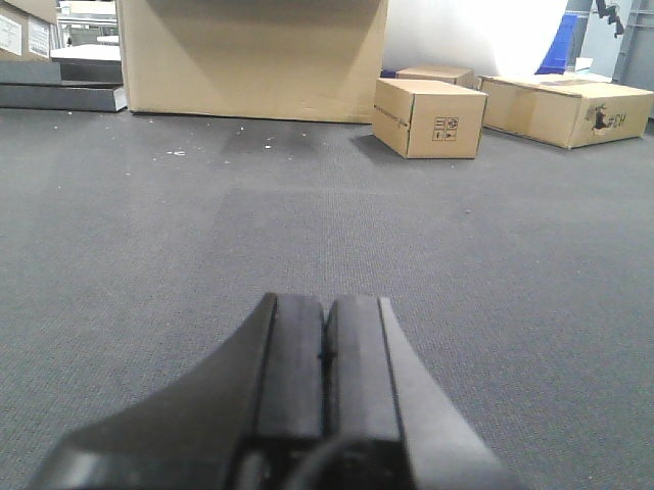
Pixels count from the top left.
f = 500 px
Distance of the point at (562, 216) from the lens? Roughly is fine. 56 cm
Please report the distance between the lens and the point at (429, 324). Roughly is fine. 36 cm
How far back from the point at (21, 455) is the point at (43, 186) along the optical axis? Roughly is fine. 31 cm
